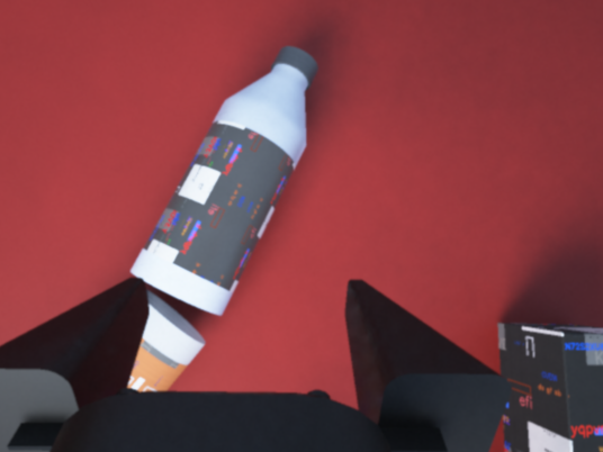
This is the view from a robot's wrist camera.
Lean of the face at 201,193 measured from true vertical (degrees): 68
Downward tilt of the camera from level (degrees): 77
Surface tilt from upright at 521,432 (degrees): 0
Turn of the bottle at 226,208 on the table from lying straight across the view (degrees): 65
